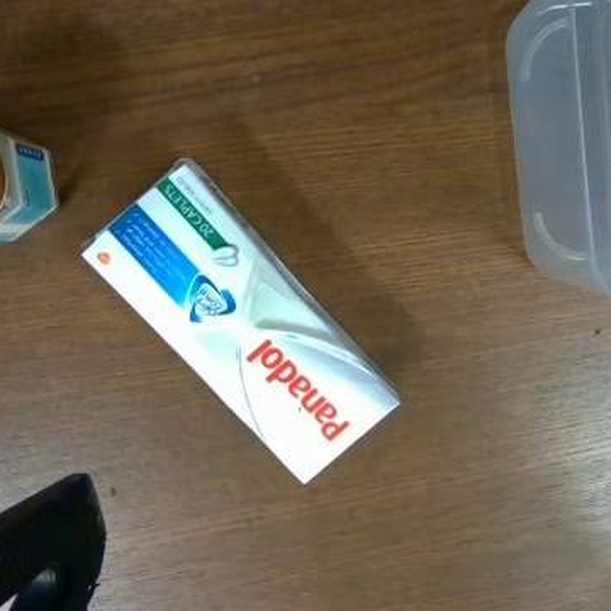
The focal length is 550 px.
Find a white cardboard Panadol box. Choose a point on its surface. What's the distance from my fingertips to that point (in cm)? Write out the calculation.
Where the fingertips would meet: at (368, 502), depth: about 9.5 cm
White cardboard Panadol box: at (189, 263), depth: about 19.7 cm
Forward = object depth - fingertip depth = 19.7 - 9.5 = 10.2 cm
Right of the fingertips: about -6.5 cm
Down from the fingertips: about -4.9 cm
Total distance = sqrt(forward^2 + right^2 + down^2) = sqrt(10.2^2 + (-6.5)^2 + (-4.9)^2) = 13.0 cm
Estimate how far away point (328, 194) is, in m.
0.228
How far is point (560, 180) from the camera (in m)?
0.237
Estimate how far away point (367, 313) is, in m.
0.237
